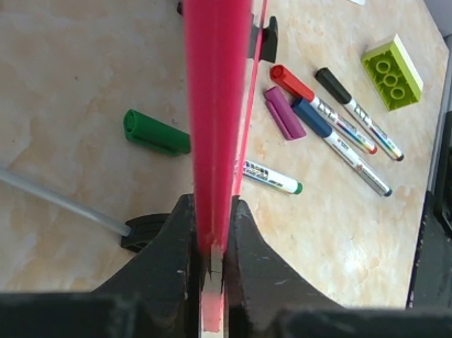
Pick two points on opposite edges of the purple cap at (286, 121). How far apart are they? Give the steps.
Actual size ≈ 4.1 cm
Endpoints: (269, 89), (296, 139)
Apparent size = √((296 − 269)² + (139 − 89)²) = 57 px
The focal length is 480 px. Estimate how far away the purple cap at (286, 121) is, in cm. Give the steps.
Distance = focal length × actual size ÷ apparent size = 480 × 4.1 ÷ 57 = 34.5 cm
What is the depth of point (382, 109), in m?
0.482
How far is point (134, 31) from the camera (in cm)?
26.2
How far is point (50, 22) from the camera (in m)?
0.224
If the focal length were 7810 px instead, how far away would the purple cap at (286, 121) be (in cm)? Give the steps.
Distance = focal length × actual size ÷ apparent size = 7810 × 4.1 ÷ 57 = 561.8 cm
